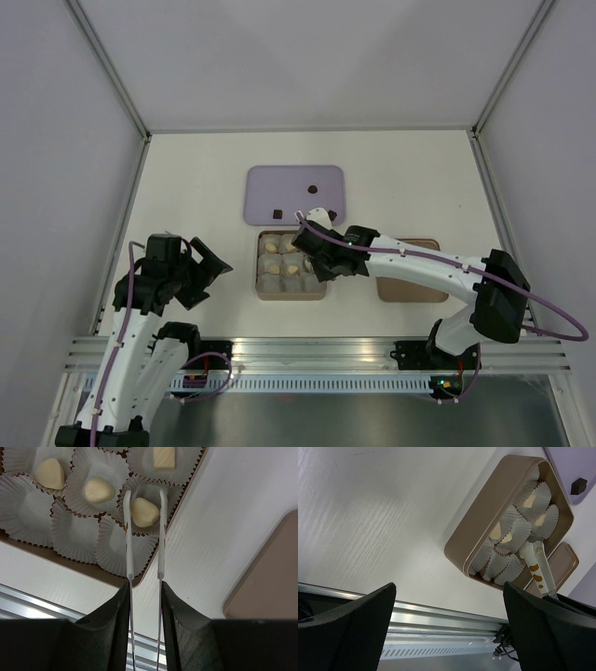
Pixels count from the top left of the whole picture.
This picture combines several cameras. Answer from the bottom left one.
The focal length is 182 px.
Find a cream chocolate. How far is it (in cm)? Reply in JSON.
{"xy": [145, 512], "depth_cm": 19.6}
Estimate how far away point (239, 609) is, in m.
0.277
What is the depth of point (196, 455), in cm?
18.7
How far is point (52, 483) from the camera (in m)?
0.195
